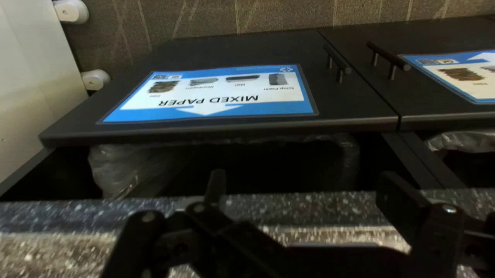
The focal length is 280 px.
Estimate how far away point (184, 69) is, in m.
0.568
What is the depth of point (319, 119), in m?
0.344
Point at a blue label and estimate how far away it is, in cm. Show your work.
Position in the image: (255, 90)
Endpoints: (126, 96), (308, 88)
Apparent span = sqrt((308 - 126)^2 + (96 - 88)^2) = 182 px
Real span: about 28.6 cm
Distance = focal length * real span / apparent span = 280 * 28.6 / 182 = 44.0 cm
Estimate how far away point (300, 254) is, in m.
0.082
